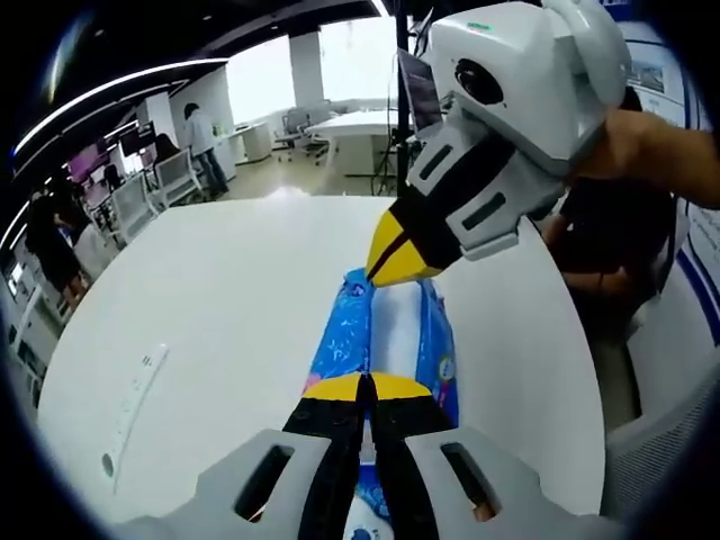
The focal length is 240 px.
Measure the straight-line distance from the surface at (528, 266) to the surface at (342, 442). Report lengths in centimeters.
37.6 centimetres
Check which of the surface at (307, 313) and the surface at (257, 246) is farther from the camera.
The surface at (257, 246)
I need the actual distance from the surface at (297, 108) to the surface at (307, 313), not the on-screen one. Report lengths in centimeters.
439.9 centimetres
